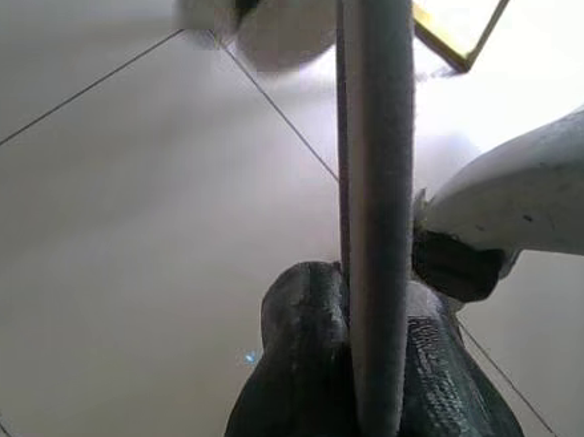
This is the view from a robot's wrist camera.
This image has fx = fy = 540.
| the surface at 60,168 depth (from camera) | 85.3 centimeters. |
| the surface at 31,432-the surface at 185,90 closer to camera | The surface at 31,432. |
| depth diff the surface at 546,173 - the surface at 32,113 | -53.1 centimeters. |
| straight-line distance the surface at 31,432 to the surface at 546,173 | 72.9 centimeters. |
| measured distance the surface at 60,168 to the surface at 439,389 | 88.1 centimeters. |
